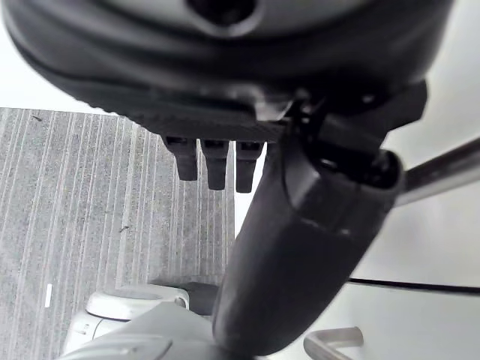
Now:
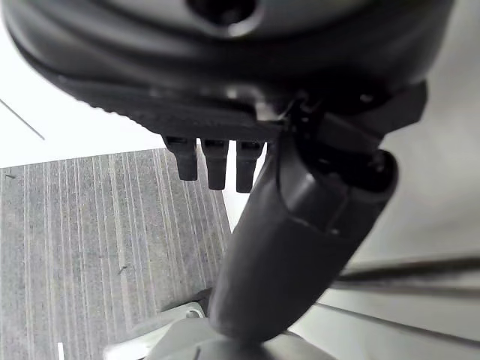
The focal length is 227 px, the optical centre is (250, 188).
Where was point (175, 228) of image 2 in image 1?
[181, 201]
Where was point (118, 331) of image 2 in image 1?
[106, 286]
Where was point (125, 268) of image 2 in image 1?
[127, 228]
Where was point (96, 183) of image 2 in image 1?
[116, 142]
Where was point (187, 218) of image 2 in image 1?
[195, 194]
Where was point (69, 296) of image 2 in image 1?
[68, 242]
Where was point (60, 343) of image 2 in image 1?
[50, 285]
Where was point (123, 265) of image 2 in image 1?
[125, 225]
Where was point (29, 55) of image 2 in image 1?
on the gripper
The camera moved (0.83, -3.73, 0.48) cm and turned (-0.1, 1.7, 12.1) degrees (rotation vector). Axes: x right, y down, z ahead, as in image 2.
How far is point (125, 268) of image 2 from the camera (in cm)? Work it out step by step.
Same point in image 1: (127, 228)
Lens distortion: small
Corrected for the turn = (127, 228) rotated by (0.1, -1.7, -12.1) degrees = (130, 254)
Disparity in y = 254 - 268 = -14 px
Pixels from centre = 254 - 188 = 66 px
Depth = (focal length * move down - pixels from centre * move ahead) / disparity = (227 * (-3.73) - 66 * 0.48) / (-14) = (-846.71 - 31.68) / (-14) = -878.39 / (-14) = 62.7 cm
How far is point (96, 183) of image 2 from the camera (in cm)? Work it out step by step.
Same point in image 1: (116, 142)
Lens distortion: small
Corrected for the turn = (116, 142) rotated by (0.1, -1.7, -12.1) degrees = (100, 171)
Disparity in y = 171 - 183 = -12 px
Pixels from centre = 171 - 188 = -17 px
Depth = (focal length * move down - pixels from centre * move ahead) / disparity = (227 * (-3.73) - (-17) * 0.48) / (-12) = (-846.71 - (-8.16)) / (-12) = -838.55 / (-12) = 69.9 cm
